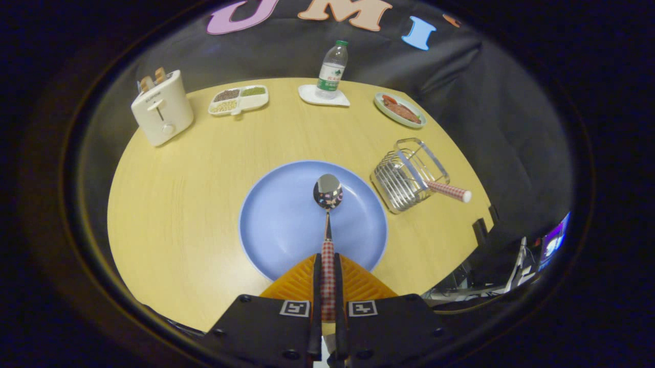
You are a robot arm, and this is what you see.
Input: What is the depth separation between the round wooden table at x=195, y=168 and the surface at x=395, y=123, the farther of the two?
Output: Subtracting the depth of the round wooden table at x=195, y=168 from that of the surface at x=395, y=123 gives 21.5 centimetres.
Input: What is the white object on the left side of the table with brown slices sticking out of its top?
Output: It is a toaster with slices of bread in it.
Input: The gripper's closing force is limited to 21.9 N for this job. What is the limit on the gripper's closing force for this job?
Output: The gripper's closing force is limited to 21.9 N.
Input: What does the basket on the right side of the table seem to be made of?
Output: Metal wire.
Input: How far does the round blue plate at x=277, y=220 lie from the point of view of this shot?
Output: The distance from the camera to the round blue plate at x=277, y=220 comes out to 22.5 centimetres.
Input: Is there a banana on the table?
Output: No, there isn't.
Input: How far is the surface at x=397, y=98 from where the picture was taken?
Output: The surface at x=397, y=98 sits 51.1 centimetres from the camera.
